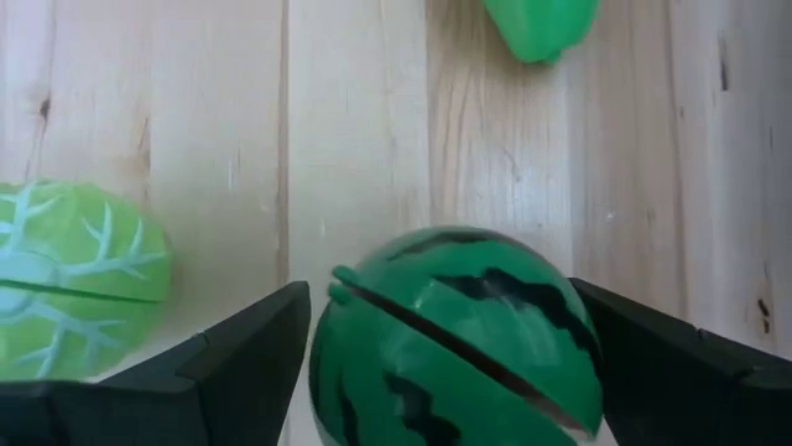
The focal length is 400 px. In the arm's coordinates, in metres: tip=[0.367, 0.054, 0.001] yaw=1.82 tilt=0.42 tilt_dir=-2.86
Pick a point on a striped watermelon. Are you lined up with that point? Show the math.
Striped watermelon: pixel (452, 341)
Where the gripper would land: (436, 293)
Gap right in the picture ≈ -0.002 m
Gap up in the picture ≈ -0.003 m
Picture right, in the arm's axes = (cos(yaw), sin(yaw)) = (cos(1.82), sin(1.82)) = (-0.247, 0.969)
Picture up, in the arm's axes = (-sin(yaw), cos(yaw)) = (-0.969, -0.247)
Move = gap right · picture right + gap up · picture up = -0.002 · (-0.247, 0.969) + (-0.003) · (-0.969, -0.247) = (0.003, -0.001) m
Goal = tip + move = (0.367, 0.054) + (0.003, -0.001) = (0.370, 0.053) m
Length of the move = √(0.003² + (-0.001)²) = 0.003 m
Lined up (within 0.02 m)? 0.003 < 0.02, so yes
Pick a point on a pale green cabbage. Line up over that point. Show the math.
Pale green cabbage: pixel (62, 279)
Where the gripper would land: (436, 293)
Gap right in the picture ≈ -0.079 m
Gap up in the picture ≈ 0.006 m
Picture right, in the arm's axes = (cos(yaw), sin(yaw)) = (cos(1.82), sin(1.82)) = (-0.247, 0.969)
Picture up, in the arm's axes = (-sin(yaw), cos(yaw)) = (-0.969, -0.247)
Move = gap right · picture right + gap up · picture up = -0.079 · (-0.247, 0.969) + 0.006 · (-0.969, -0.247) = (0.014, -0.078) m
Goal = tip + move = (0.367, 0.054) + (0.014, -0.078) = (0.381, -0.024) m
Length of the move = √(0.014² + (-0.078)²) = 0.079 m
Lined up to begin with (within 0.02 m)? 0.079 ≥ 0.02, so no
